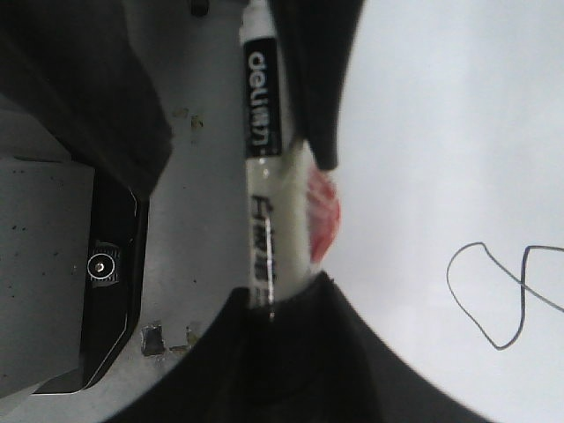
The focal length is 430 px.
Question: What's the overall length of the small printed label @ (263, 136)?
Options: 13 millimeters | 28 millimeters | 60 millimeters | 130 millimeters
Answer: 28 millimeters

Question: Which of the small printed label @ (263, 136) and the whiteboard is the camera farther from?
Options: the small printed label | the whiteboard
Answer: the whiteboard

